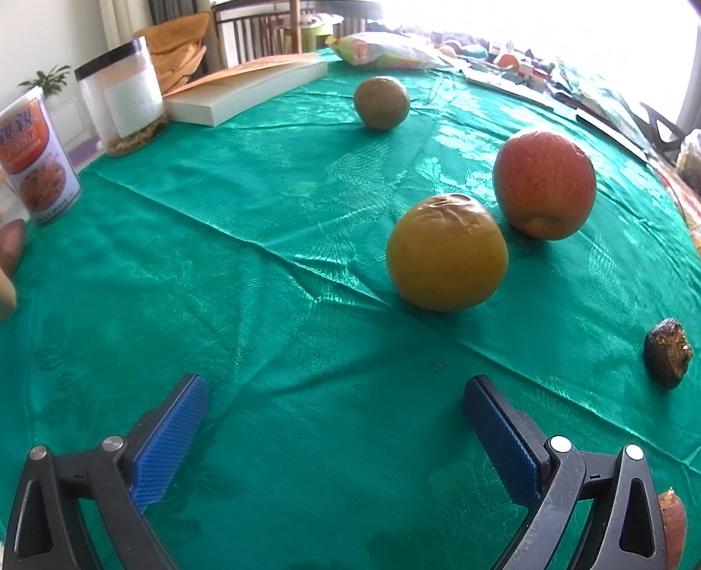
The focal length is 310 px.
Question: Pick the nearer of the spot at pixel column 349, row 82 and the spot at pixel column 196, row 136.
Answer: The spot at pixel column 196, row 136 sits closer.

Question: Give me the range from the camera to the spot at pixel column 98, row 315. No need to be exact.
Answer: It's roughly 124 mm from the lens.

Question: Estimate the real-world distance between the spot at pixel column 98, row 315 and the spot at pixel column 196, row 136. No need to be exact.
Answer: Straight line: 200 mm.

Question: What depth does the camera see the spot at pixel column 502, row 286 at? No need to be exact.
Answer: Looks like 146 mm.

Question: is the camera less than 300 mm away from the spot at pixel column 552, row 285
Answer: Yes.

